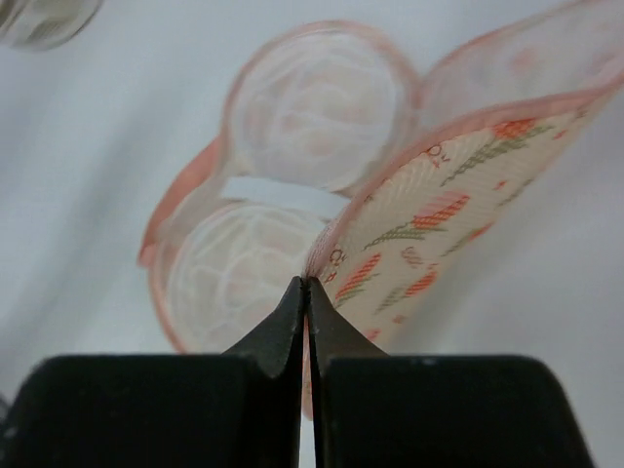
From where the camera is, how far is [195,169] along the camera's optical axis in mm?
374

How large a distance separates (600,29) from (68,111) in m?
0.53

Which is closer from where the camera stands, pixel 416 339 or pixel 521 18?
pixel 416 339

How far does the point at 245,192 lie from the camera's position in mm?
353

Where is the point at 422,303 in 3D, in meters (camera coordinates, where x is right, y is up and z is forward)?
(0.085, -0.052, 0.288)

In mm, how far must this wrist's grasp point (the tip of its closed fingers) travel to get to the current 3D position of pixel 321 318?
46

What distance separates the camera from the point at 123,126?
414 millimetres

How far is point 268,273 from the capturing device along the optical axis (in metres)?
0.33

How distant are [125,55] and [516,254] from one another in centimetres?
45.8

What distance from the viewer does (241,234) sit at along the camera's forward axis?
34.4 centimetres

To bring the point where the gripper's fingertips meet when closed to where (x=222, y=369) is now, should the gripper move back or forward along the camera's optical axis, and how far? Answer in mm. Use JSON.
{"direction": "back", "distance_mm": 115}

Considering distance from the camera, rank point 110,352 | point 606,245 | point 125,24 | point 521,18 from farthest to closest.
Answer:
point 125,24
point 110,352
point 521,18
point 606,245

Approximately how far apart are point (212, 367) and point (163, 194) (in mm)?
374

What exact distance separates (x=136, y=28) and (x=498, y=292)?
475mm

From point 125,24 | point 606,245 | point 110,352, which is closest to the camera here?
point 606,245

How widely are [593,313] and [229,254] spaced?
281 mm

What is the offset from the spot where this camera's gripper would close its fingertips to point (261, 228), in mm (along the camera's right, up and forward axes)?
(-41, 26, 191)

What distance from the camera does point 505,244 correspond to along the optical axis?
28.1 cm

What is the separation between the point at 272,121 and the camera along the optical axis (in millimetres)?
361

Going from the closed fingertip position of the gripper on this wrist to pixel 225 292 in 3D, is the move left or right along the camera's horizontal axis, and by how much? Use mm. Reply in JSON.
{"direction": "left", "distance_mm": 73}

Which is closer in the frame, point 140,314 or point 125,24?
point 140,314

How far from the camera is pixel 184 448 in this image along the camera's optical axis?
2.9 centimetres

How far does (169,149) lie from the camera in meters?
0.39

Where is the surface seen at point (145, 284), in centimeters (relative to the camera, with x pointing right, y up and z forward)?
(-15.6, -4.7, 36.1)

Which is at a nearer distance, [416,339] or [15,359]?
[416,339]

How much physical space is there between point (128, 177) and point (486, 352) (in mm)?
368

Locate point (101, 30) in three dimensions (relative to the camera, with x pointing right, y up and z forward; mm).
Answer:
(-254, 249, 459)
